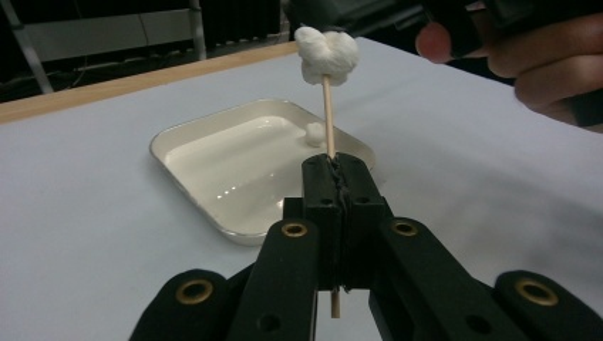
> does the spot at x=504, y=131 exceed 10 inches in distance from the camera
Yep
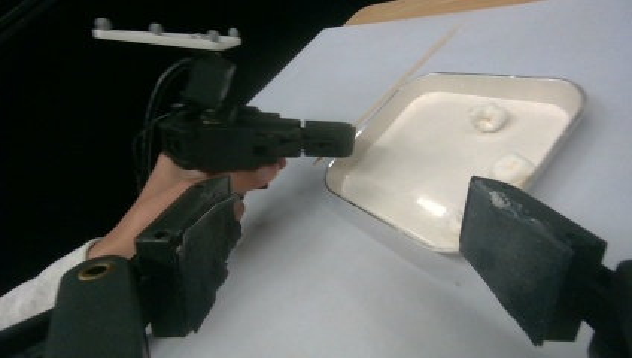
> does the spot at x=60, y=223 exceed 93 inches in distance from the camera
Nope
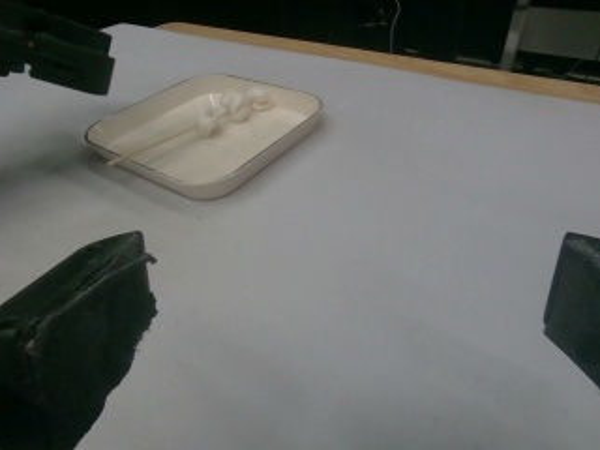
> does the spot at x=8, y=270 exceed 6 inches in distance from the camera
Yep
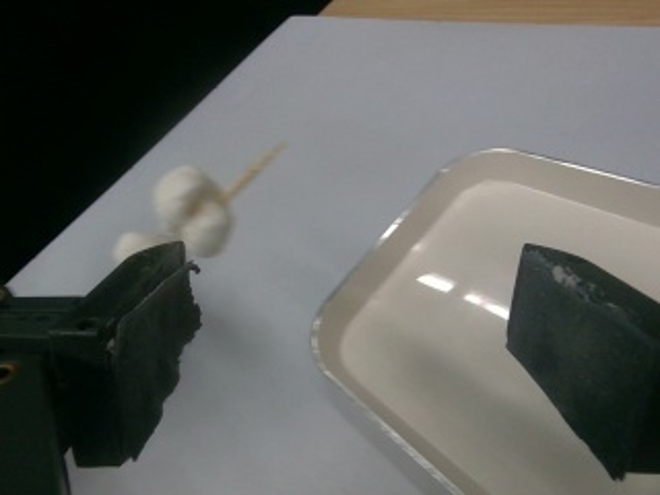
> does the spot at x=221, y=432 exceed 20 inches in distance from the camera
Nope
